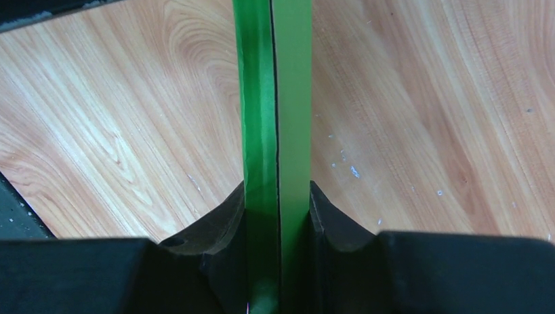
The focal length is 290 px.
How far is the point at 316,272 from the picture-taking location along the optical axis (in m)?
0.077

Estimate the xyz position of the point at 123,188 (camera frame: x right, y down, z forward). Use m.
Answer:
(-0.104, 0.022, 0.196)

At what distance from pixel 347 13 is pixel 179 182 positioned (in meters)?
0.143

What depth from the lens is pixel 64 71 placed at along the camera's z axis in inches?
6.91

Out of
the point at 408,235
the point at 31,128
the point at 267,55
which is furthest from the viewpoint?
the point at 31,128

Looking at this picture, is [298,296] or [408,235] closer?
[408,235]

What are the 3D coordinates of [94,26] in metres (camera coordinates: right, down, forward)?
(-0.106, -0.076, 0.166)

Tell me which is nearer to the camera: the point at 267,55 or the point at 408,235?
the point at 408,235

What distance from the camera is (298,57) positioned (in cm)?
8.8

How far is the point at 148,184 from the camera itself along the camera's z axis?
7.62 inches

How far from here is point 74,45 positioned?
17.0cm

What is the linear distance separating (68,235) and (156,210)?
0.075 m

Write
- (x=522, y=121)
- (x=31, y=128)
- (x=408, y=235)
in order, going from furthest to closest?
(x=31, y=128) > (x=522, y=121) > (x=408, y=235)

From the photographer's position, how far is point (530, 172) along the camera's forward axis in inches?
6.68

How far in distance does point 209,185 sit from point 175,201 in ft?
0.091

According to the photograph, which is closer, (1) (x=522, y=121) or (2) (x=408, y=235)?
(2) (x=408, y=235)

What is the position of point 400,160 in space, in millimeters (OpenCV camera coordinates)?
(74, 2, 174)

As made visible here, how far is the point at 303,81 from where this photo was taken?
90 millimetres

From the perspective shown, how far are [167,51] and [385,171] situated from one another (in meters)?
0.148

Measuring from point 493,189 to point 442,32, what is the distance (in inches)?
3.89

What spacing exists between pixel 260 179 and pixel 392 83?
107 millimetres

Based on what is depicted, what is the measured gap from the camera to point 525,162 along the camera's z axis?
0.168m

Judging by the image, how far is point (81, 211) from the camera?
0.670ft
